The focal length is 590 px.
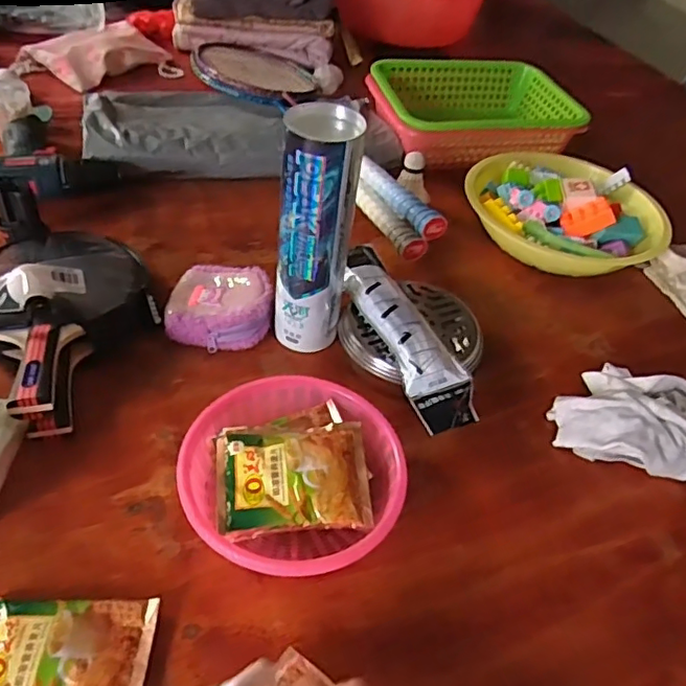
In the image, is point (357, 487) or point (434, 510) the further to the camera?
point (434, 510)

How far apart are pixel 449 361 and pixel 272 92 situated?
576 mm

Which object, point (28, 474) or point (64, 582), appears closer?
point (64, 582)

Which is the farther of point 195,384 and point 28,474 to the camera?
point 195,384

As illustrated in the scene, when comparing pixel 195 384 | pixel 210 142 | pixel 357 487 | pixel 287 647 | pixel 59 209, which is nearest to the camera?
pixel 287 647

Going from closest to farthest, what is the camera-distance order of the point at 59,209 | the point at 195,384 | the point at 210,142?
the point at 195,384 → the point at 59,209 → the point at 210,142

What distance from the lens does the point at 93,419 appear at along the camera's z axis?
518mm

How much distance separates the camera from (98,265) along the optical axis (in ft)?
1.958

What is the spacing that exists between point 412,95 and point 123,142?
1.583ft

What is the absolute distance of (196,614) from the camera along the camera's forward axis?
416mm

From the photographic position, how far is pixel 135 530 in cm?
45.4

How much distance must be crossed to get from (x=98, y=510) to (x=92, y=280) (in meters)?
0.234

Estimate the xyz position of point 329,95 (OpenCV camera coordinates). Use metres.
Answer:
(-0.023, -0.438, 1.046)

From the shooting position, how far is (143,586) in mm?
422

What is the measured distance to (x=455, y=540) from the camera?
478 millimetres

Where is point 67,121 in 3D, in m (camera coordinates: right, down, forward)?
(-0.419, -0.336, 0.898)

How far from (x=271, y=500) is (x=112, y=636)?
0.134 meters

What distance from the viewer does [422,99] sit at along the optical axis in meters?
0.988

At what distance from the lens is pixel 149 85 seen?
101.5cm

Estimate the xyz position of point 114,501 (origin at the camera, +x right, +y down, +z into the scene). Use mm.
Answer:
(-182, 126, 470)

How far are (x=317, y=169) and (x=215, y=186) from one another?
1.176ft

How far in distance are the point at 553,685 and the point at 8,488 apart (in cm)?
43.1

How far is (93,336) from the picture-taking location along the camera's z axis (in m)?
0.550
